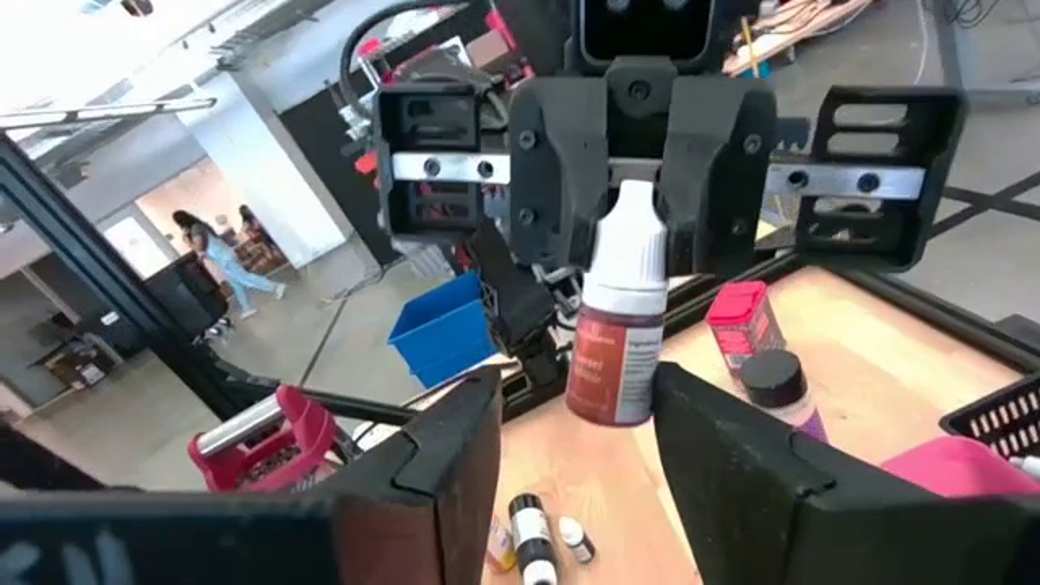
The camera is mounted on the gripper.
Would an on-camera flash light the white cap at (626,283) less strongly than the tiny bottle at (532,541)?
no

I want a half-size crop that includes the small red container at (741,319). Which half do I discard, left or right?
left

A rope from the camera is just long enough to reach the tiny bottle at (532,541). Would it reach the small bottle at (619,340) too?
yes

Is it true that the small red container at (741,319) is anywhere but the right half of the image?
no

